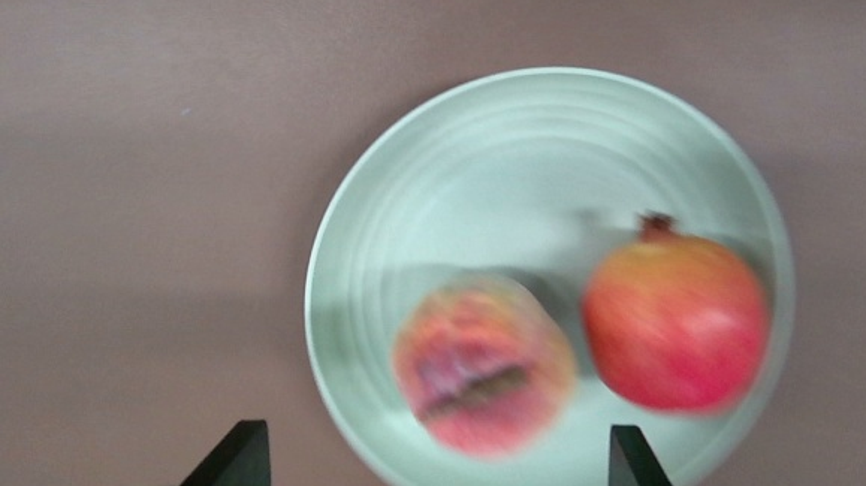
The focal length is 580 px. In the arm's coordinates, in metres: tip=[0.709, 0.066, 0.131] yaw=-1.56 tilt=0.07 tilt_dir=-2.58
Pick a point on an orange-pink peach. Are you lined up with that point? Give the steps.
Orange-pink peach: pixel (485, 365)
Going straight down, the gripper lands at: (447, 349)
Gap right in the picture: about 0.015 m
Gap up in the picture: about -0.006 m
Picture right, in the arm's axes = (cos(yaw), sin(yaw)) = (cos(-1.56), sin(-1.56)) = (0.011, -1.000)
Picture up, in the arm's axes = (-sin(yaw), cos(yaw)) = (1.000, 0.011)
Move = gap right * picture right + gap up * picture up = 0.015 * (0.011, -1.000) + (-0.006) * (1.000, 0.011) = (-0.006, -0.015) m
Goal = tip + move = (0.709, 0.066) + (-0.006, -0.015) = (0.703, 0.051) m
Length of the move = sqrt((-0.006)^2 + (-0.015)^2) = 0.016 m
Lined up (within 0.02 m)? 0.016 < 0.02, so yes
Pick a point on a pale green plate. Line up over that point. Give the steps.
Pale green plate: pixel (449, 193)
Going straight down, the gripper lands at: (447, 349)
Gap right in the picture: about 0.003 m
Gap up in the picture: about 0.055 m
Picture right, in the arm's axes = (cos(yaw), sin(yaw)) = (cos(-1.56), sin(-1.56)) = (0.011, -1.000)
Picture up, in the arm's axes = (-sin(yaw), cos(yaw)) = (1.000, 0.011)
Move = gap right * picture right + gap up * picture up = 0.003 * (0.011, -1.000) + 0.055 * (1.000, 0.011) = (0.055, -0.002) m
Goal = tip + move = (0.709, 0.066) + (0.055, -0.002) = (0.764, 0.064) m
Length of the move = sqrt(0.055^2 + (-0.002)^2) = 0.055 m
Lined up before moving (within 0.02 m)? 0.055 >= 0.02, so no
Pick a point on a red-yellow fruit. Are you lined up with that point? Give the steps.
Red-yellow fruit: pixel (675, 320)
Going straight down, the gripper lands at: (447, 349)
Gap right in the picture: about 0.089 m
Gap up in the picture: about 0.011 m
Picture right, in the arm's axes = (cos(yaw), sin(yaw)) = (cos(-1.56), sin(-1.56)) = (0.011, -1.000)
Picture up, in the arm's axes = (-sin(yaw), cos(yaw)) = (1.000, 0.011)
Move = gap right * picture right + gap up * picture up = 0.089 * (0.011, -1.000) + 0.011 * (1.000, 0.011) = (0.012, -0.089) m
Goal = tip + move = (0.709, 0.066) + (0.012, -0.089) = (0.721, -0.023) m
Length of the move = sqrt(0.012^2 + (-0.089)^2) = 0.090 m
Lined up (within 0.02 m)? 0.090 >= 0.02, so no
